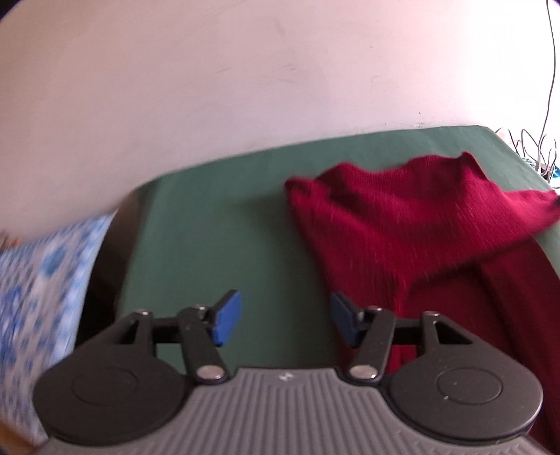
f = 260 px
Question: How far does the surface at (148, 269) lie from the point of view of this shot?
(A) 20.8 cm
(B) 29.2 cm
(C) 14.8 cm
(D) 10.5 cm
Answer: B

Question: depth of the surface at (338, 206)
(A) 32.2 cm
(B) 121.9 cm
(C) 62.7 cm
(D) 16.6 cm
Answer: A

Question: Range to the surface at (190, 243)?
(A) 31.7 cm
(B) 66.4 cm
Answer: A

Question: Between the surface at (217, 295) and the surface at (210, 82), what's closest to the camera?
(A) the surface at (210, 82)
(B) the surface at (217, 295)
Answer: B

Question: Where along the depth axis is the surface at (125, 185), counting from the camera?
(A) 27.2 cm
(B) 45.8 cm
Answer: B

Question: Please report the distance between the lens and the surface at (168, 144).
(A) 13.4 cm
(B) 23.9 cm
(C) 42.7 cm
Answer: C

